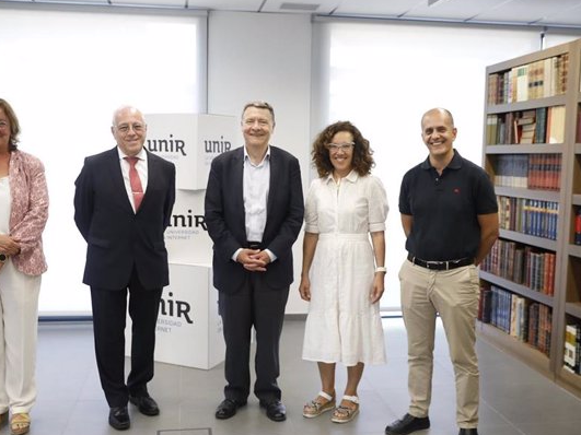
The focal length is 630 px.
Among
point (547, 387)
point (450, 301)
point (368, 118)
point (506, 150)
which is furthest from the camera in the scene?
point (368, 118)

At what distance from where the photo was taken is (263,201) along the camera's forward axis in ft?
10.8

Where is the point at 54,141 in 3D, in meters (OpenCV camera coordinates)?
(-2.02, -0.65, 5.34)

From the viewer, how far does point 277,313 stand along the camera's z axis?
3382 millimetres

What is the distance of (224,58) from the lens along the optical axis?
5456 millimetres

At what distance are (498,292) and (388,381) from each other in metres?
1.37

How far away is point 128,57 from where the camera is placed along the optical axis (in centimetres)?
536

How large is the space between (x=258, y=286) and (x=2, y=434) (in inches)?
59.2

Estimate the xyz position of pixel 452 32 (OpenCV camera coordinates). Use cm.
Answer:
(149, -170, 583)

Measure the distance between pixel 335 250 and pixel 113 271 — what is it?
113cm

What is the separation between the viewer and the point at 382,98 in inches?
227

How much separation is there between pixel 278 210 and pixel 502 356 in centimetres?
238

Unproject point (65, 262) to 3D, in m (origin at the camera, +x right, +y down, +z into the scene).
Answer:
(-1.96, 0.40, 5.45)

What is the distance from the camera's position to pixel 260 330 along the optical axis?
3.39 meters

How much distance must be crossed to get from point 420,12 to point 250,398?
360 centimetres

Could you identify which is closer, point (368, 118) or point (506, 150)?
point (506, 150)

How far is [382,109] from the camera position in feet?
18.9

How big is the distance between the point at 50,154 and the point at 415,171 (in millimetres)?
3447

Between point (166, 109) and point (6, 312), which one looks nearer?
point (6, 312)

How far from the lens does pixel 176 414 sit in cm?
349

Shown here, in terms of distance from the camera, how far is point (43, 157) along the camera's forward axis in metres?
5.35

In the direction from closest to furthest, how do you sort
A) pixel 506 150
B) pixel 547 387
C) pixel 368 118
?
pixel 547 387 → pixel 506 150 → pixel 368 118

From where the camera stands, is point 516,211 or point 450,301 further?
point 516,211
